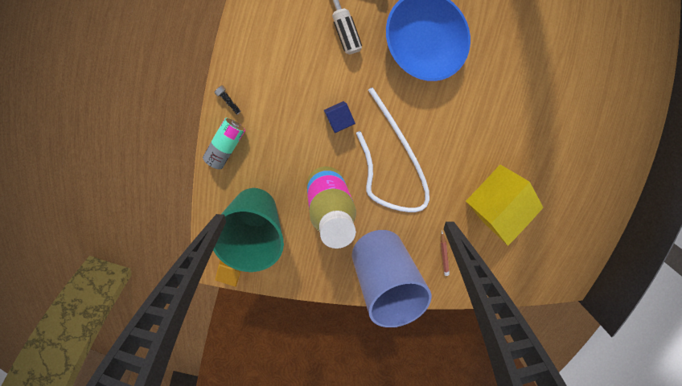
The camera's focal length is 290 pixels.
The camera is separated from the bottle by 25.4 centimetres.
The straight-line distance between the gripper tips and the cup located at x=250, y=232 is 23.2 centimetres.
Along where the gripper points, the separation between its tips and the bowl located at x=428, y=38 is 22.8 centimetres.
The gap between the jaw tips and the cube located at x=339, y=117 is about 18.2 centimetres.
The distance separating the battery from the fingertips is 19.9 centimetres.
